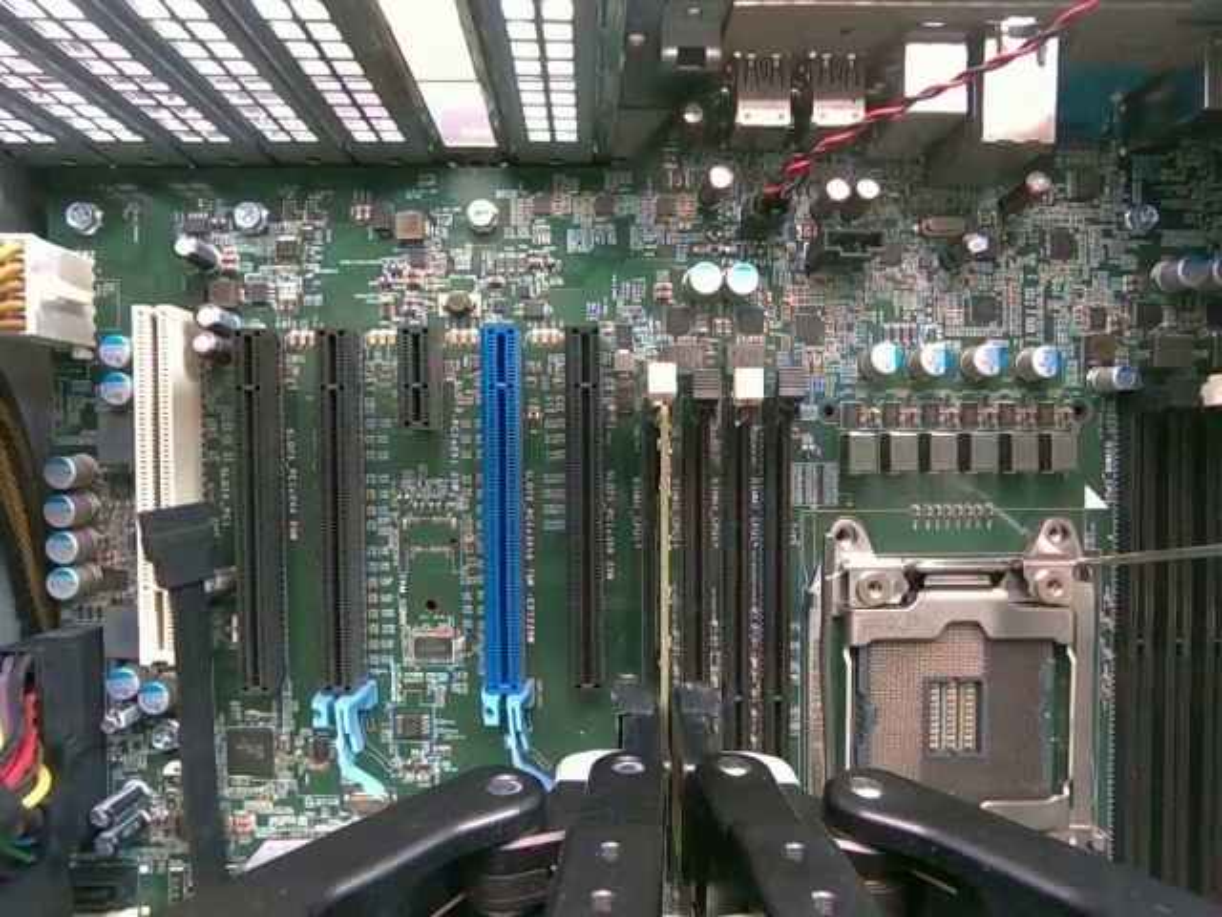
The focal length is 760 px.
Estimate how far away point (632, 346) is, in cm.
19.1
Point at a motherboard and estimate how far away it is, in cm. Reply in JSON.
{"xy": [541, 444], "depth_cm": 19.1}
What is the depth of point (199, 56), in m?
0.137
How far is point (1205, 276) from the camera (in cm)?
18.9
